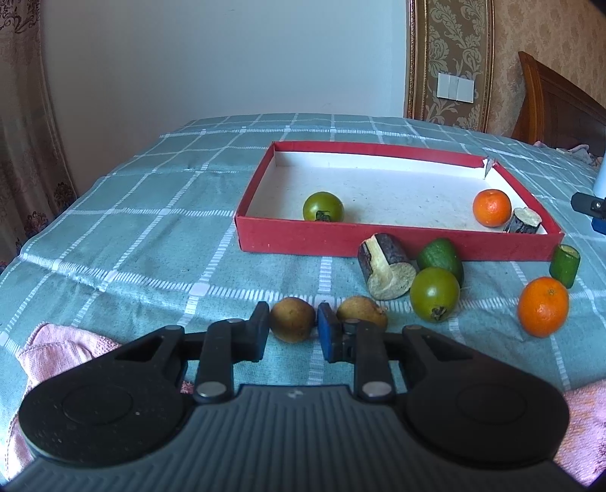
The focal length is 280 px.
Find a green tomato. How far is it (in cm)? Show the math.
Location: (322, 205)
Opposite edges: (303, 206), (343, 206)
Apparent size = 343 - 303 = 40 px
Real size ≈ 3.3 cm
Depth = focal length · real size / apparent size = 280 · 3.3 / 40 = 23.1 cm
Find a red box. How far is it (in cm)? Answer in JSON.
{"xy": [413, 193], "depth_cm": 30.6}
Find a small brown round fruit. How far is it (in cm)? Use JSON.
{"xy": [291, 316], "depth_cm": 14.0}
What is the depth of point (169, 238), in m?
0.251
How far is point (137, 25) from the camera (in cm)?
59.5
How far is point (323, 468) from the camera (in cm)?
3.8
